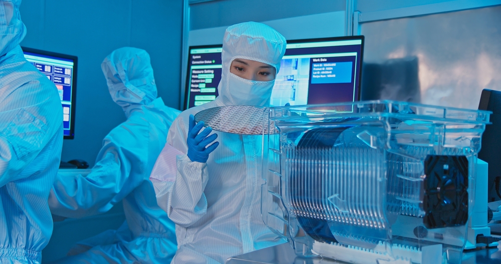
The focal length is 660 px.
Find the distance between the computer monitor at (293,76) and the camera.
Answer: Approximately 314 centimeters
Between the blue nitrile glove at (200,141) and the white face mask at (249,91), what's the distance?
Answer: Approximately 32 centimeters
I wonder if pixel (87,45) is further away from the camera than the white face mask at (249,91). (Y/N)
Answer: Y
